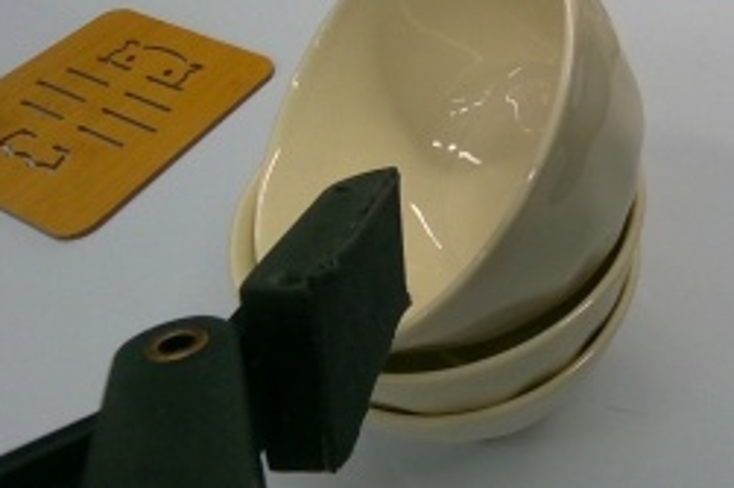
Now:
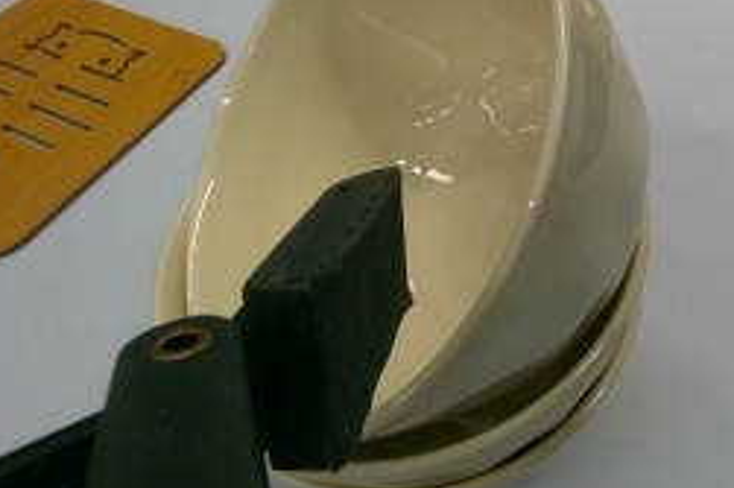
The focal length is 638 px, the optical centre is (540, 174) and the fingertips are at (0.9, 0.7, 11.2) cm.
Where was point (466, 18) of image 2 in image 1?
[495, 27]
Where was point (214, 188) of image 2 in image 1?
[279, 160]
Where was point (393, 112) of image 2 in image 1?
[432, 101]
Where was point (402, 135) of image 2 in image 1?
[439, 122]
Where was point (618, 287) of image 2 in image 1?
[614, 246]
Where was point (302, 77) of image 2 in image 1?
[354, 75]
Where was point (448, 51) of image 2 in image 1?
[479, 55]
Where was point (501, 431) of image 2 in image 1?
[509, 356]
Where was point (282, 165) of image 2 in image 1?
[335, 147]
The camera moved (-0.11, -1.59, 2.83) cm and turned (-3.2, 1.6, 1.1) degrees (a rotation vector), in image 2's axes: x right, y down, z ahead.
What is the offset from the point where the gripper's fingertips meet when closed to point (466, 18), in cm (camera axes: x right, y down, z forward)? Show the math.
In image 1: (495, 27)
Lens distortion: small
With the camera's turn undone = (495, 27) rotated by (3.2, -1.6, -1.1) degrees = (473, -10)
Parallax in y = -10 - 18 = -28 px
Pixels from centre = -10 - 174 = -184 px
Depth = (focal length * move down - pixels from centre * move ahead) / parallax = (638 * (-1.59) - (-184) * 2.83) / (-28) = (-1014.42 - (-520.72)) / (-28) = -493.7 / (-28) = 17.6 cm
Right of the camera = (x - centre x) * depth / focal length = (466 - 540) * 17.6 / 638 = -2.0 cm
Down from the camera = (y - centre y) * depth / focal length = (18 - 174) * 17.6 / 638 = -4.3 cm
From the fingertips = (right, down, depth) - fingertips = (-2.0, -4.3, 17.6) - (0.9, 0.7, 11.2) = (-2.9, -5.0, 6.4) cm
Between the fingers? no
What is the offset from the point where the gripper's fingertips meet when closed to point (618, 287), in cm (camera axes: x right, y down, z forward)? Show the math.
In image 1: (614, 246)
Lens distortion: small
With the camera's turn undone = (614, 246) rotated by (3.2, -1.6, -1.1) degrees = (597, 209)
Parallax in y = 209 - 287 = -78 px
Pixels from centre = 209 - 174 = 35 px
Depth = (focal length * move down - pixels from centre * move ahead) / parallax = (638 * (-1.59) - 35 * 2.83) / (-78) = (-1014.42 - 99.05) / (-78) = -1113.47 / (-78) = 14.3 cm
Right of the camera = (x - centre x) * depth / focal length = (618 - 540) * 14.3 / 638 = 1.7 cm
Down from the camera = (y - centre y) * depth / focal length = (287 - 174) * 14.3 / 638 = 2.5 cm
From the fingertips = (right, down, depth) - fingertips = (1.7, 2.5, 14.3) - (0.9, 0.7, 11.2) = (0.8, 1.8, 3.1) cm
Between the fingers? no
